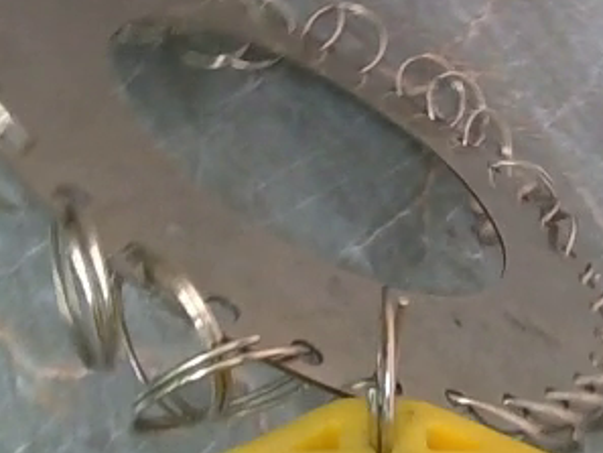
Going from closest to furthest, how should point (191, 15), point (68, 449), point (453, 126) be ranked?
point (68, 449) < point (191, 15) < point (453, 126)

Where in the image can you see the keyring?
[240,263]

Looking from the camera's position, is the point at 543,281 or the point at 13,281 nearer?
the point at 13,281

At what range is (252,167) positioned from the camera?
203mm

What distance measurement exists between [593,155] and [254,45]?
0.108 meters

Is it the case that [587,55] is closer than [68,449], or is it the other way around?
[68,449]

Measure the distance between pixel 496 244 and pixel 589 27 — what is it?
3.43 inches

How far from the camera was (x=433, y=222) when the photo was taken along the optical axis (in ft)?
0.698

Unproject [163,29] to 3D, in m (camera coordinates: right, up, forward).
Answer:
(-0.035, 0.050, 0.201)

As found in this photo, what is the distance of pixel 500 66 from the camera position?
23.3 cm

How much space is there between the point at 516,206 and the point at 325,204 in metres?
0.055

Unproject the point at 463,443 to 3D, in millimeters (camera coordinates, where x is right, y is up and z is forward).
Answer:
(16, -22, 81)

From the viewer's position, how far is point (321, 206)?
205 mm

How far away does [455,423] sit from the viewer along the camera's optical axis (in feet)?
0.275

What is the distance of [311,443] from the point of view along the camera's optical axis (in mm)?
83

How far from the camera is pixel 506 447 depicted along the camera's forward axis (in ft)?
0.258

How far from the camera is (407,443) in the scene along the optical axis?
8.1 centimetres

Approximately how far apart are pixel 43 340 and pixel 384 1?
0.129 meters
